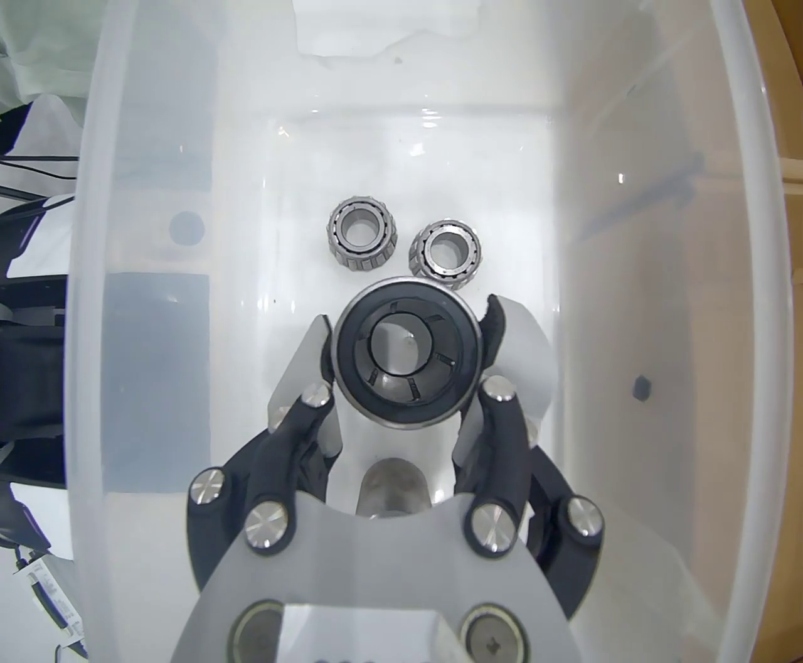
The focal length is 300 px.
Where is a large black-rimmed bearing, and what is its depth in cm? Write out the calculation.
Position in the image: (397, 390)
Opposite edges: (332, 353), (481, 353)
Apparent size = 481 - 332 = 149 px
True size ≈ 5.2 cm
Depth = focal length * true size / apparent size = 300 * 5.2 / 149 = 10.5 cm
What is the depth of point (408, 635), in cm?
4.3
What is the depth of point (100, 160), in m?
0.076
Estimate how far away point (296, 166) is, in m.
0.172
